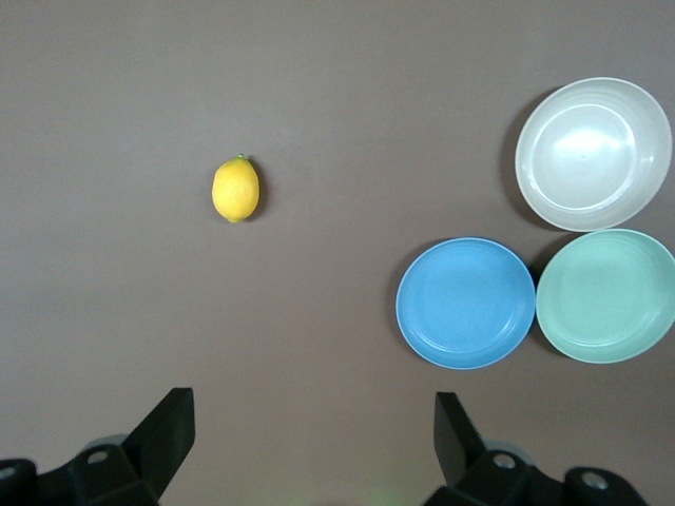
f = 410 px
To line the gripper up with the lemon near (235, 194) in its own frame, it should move 5.1 in to the left and 4.4 in up.
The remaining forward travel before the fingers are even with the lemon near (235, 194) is 15.2 in.
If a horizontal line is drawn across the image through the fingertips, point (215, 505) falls below it.
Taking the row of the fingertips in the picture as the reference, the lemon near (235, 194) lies above it.
